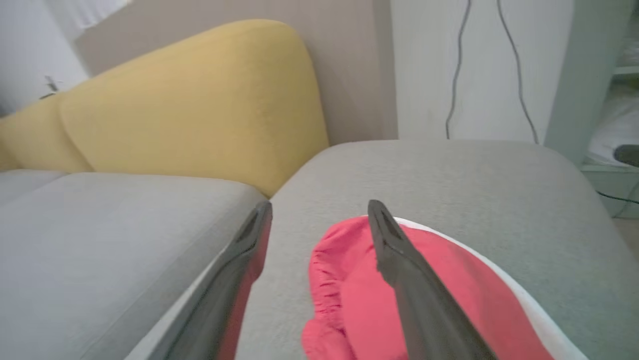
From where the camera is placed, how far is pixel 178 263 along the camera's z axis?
444 mm

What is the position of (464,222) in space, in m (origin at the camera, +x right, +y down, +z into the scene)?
(0.180, 0.039, 0.299)

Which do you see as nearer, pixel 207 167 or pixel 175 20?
pixel 207 167

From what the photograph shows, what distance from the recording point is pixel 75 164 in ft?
3.885

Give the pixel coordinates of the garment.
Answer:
[344,285]

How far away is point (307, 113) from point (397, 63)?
1.589ft

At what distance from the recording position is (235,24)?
54.9cm

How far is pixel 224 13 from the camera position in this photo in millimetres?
755

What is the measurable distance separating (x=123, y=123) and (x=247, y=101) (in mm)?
552

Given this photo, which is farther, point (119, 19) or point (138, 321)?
point (119, 19)

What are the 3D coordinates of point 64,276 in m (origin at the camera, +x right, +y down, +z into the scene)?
(-0.461, 0.155, 0.416)

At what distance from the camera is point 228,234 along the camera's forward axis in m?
0.528

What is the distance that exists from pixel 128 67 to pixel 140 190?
379 mm

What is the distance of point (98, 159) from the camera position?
3.447 ft

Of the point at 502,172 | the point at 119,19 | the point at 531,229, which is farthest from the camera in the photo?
the point at 119,19

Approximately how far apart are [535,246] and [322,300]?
240mm

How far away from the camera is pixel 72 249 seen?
48.0 centimetres

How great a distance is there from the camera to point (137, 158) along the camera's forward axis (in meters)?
0.875

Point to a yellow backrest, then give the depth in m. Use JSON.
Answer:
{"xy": [199, 110], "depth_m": 0.605}
